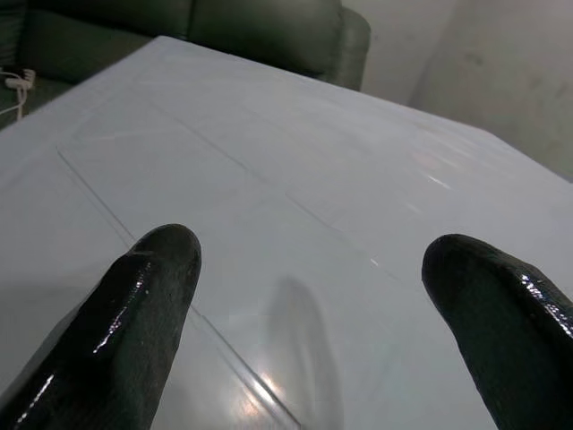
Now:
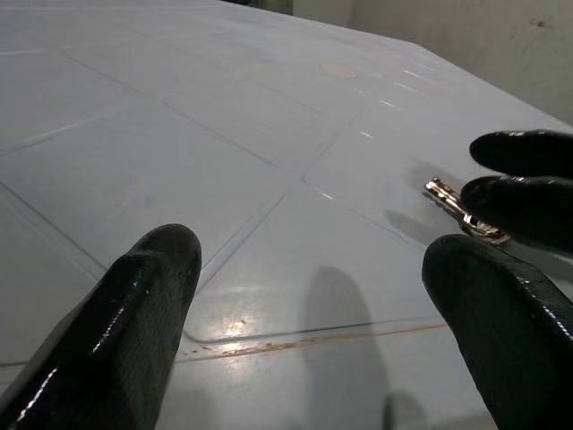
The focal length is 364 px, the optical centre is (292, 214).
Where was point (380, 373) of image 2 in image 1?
out of view
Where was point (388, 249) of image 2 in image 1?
hidden
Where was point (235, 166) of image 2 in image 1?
[347, 266]
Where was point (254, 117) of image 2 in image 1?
[356, 211]
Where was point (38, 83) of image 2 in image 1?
[173, 161]
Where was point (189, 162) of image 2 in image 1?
[306, 259]
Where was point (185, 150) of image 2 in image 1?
[301, 245]
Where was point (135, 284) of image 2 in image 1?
on the gripper
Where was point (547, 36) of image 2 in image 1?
out of view
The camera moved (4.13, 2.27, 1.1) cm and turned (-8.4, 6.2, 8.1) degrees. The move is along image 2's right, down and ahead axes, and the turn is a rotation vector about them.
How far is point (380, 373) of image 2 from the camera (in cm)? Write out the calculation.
In image 1: out of view, so can't triangulate
Depth ≈ 11.7 cm
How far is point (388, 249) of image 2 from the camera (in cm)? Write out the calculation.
In image 1: hidden, so can't triangulate
Depth ≈ 17.2 cm
